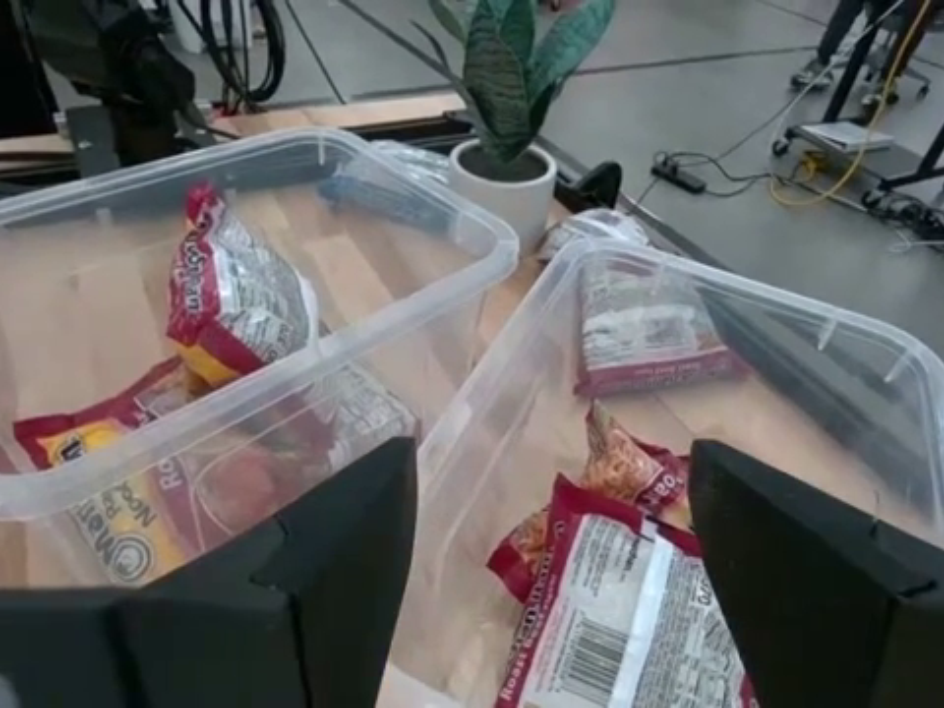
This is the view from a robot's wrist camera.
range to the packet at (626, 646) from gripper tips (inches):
7.4
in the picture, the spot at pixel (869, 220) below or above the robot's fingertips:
above
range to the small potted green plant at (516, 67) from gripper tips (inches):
17.5
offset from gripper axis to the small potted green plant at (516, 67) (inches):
right 0.1; up 3.7
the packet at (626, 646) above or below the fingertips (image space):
below
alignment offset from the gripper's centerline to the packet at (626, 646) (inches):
right 1.7; down 5.8
